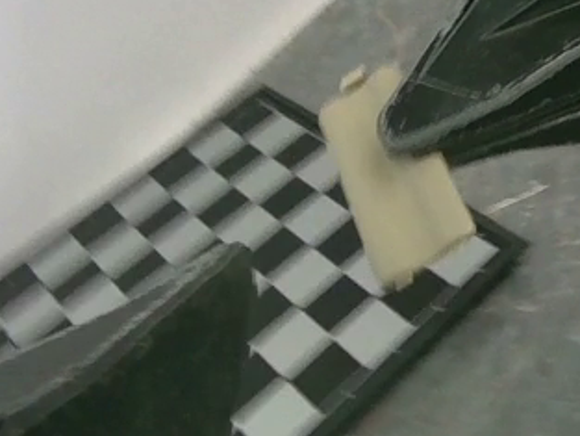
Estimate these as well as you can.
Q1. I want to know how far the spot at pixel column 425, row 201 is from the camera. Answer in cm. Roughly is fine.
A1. 17

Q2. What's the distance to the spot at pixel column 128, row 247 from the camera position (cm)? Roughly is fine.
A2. 62

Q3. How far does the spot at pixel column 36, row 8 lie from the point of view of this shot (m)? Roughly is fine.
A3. 0.65

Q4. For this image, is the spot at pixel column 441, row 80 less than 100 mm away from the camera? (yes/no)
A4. no

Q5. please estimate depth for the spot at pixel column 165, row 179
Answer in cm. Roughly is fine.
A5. 67

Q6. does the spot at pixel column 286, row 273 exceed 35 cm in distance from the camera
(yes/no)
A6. yes

